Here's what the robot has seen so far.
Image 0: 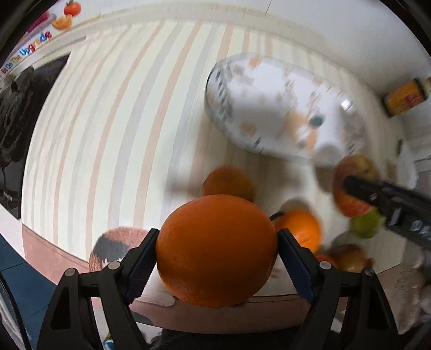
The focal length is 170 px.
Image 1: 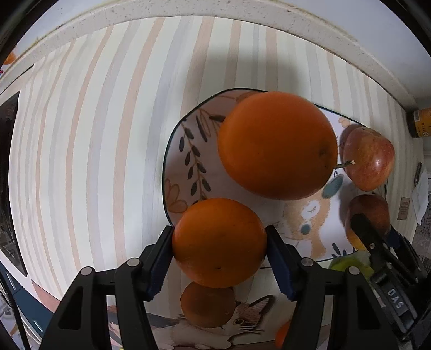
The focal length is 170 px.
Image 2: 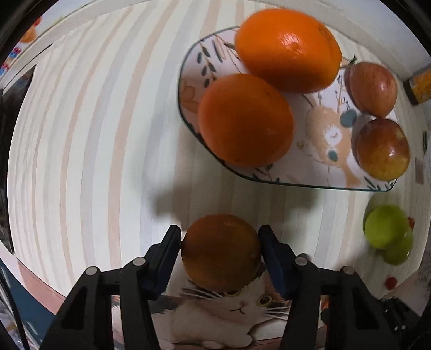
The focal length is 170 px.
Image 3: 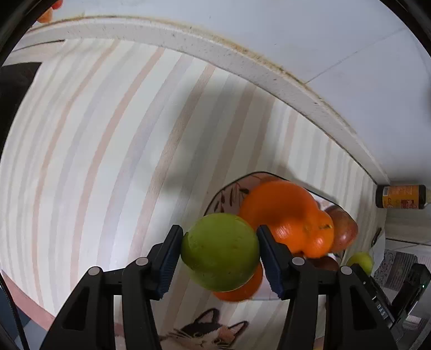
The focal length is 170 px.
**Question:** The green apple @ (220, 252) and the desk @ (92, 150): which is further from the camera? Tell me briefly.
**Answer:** The desk is deeper.

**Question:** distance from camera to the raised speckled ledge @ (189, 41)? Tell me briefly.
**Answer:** Close to 17.2cm.

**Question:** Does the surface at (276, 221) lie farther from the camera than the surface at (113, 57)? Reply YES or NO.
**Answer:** NO

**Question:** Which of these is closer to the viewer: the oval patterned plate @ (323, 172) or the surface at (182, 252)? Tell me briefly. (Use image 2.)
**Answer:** The surface at (182, 252).

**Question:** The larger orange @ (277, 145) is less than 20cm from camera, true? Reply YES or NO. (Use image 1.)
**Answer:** YES

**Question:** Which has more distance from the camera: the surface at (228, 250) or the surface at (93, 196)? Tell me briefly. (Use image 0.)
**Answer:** The surface at (93, 196) sits farther back.

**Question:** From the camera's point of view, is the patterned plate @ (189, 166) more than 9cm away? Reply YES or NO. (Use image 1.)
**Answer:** YES

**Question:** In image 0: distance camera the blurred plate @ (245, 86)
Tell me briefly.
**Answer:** 21.3cm from the camera.

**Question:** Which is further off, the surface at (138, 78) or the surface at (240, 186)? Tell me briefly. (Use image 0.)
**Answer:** The surface at (138, 78) is the farther one.

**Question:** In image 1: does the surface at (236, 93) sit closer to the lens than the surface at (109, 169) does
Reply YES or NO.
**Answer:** YES

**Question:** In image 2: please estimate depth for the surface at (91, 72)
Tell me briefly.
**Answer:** Roughly 14.0cm from the viewpoint.

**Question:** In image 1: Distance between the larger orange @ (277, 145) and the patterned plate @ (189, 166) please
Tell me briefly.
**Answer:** They're about 7.9cm apart.

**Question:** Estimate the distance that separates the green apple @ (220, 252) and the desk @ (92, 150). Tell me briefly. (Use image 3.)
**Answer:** About 17.8cm apart.

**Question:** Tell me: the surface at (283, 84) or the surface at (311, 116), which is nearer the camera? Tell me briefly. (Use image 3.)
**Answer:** The surface at (283, 84), it seems.

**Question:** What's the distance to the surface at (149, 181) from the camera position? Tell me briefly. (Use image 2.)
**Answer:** The depth is 13.5cm.

